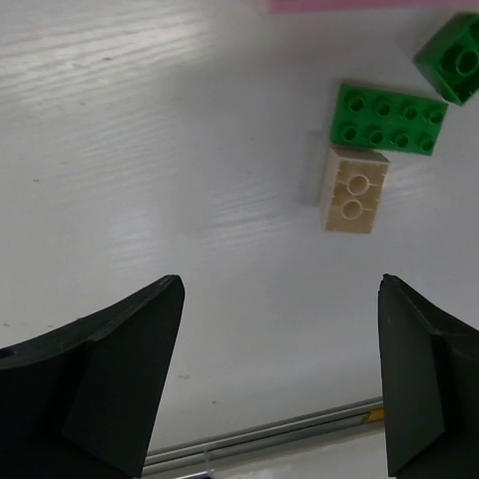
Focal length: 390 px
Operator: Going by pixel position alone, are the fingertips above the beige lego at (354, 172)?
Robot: No.
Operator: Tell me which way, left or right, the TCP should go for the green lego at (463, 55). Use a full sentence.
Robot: The side of the gripper that the green lego at (463, 55) is on is the right.
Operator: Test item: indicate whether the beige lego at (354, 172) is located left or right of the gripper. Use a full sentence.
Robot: The side of the gripper that the beige lego at (354, 172) is on is the right.
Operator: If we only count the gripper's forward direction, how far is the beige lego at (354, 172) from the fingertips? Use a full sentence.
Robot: To be level with the beige lego at (354, 172), the gripper must still advance 91 mm.
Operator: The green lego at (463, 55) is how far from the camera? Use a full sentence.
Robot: The range from the camera to the green lego at (463, 55) is 201 mm.
